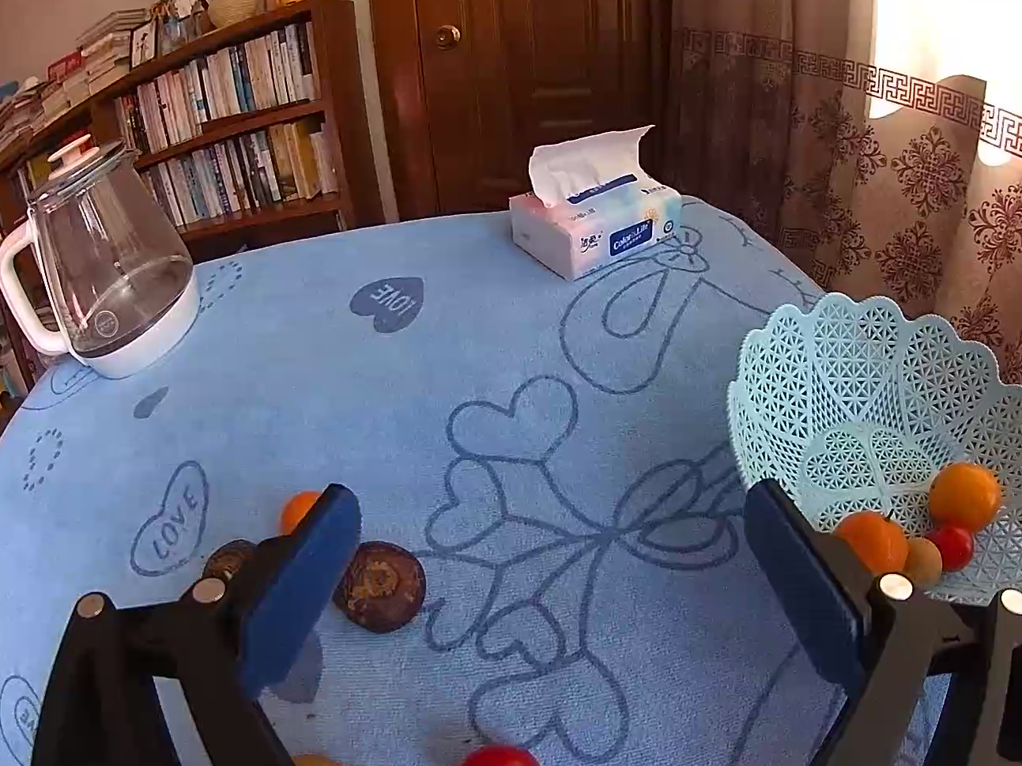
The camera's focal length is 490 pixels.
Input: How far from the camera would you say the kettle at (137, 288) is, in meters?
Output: Estimated at 0.295m.
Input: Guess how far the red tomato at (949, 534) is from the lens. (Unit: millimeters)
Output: 164mm, roughly.
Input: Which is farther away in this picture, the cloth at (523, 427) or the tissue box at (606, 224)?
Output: The tissue box is further away.
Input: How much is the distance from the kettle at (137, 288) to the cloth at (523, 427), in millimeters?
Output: Somewhere around 347mm.
